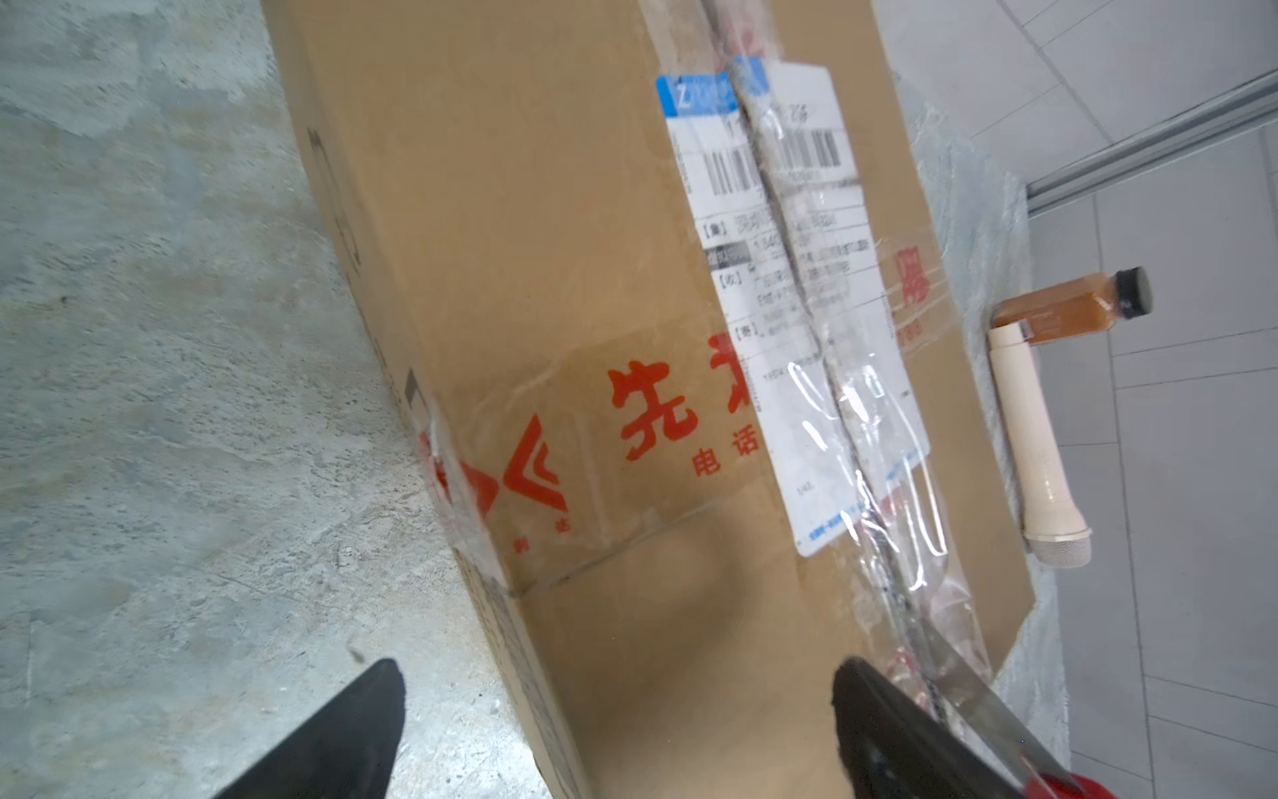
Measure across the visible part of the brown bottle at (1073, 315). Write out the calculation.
Real size ≈ 5.0 cm
Endpoints: (1063, 283), (1079, 334)
Size in the image = √((1079 − 1063)² + (334 − 283)²) = 53 px
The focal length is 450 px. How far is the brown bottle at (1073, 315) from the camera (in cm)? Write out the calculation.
Depth = focal length × real size / size in the image = 450 × 5.0 / 53 = 42.5 cm
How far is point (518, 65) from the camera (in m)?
0.096
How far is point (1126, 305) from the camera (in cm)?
40.8
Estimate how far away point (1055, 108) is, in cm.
49.9
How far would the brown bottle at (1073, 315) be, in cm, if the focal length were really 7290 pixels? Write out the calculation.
Depth = focal length × real size / size in the image = 7290 × 5.0 / 53 = 687.7 cm
